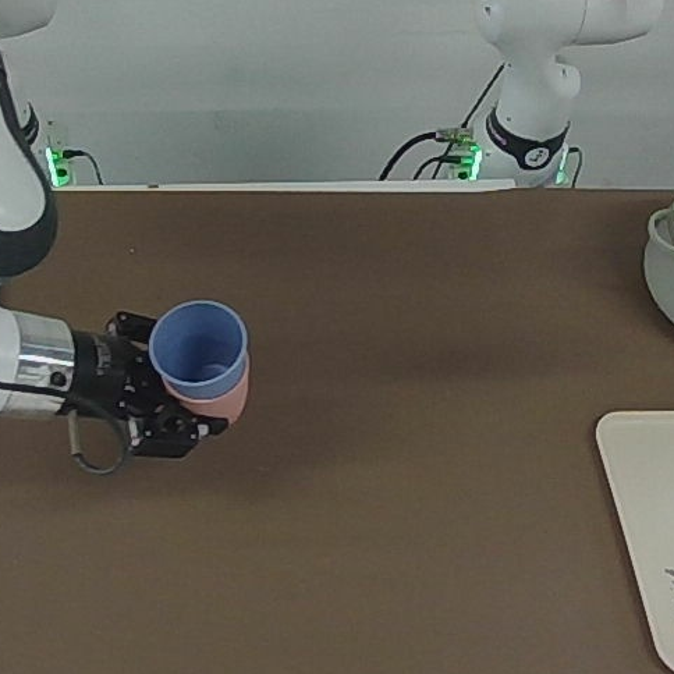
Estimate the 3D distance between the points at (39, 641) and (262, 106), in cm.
134.9
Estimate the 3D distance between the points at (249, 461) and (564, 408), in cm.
38.8
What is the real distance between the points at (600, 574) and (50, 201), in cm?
68.5
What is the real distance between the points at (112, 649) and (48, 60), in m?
1.32
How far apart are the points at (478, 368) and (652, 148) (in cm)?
127.6
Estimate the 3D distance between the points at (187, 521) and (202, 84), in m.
1.18
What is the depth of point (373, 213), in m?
1.22
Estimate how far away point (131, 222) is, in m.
1.21
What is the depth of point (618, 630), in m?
0.88
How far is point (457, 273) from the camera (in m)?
1.16
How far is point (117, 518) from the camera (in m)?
0.94
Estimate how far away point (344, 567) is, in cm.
91.7
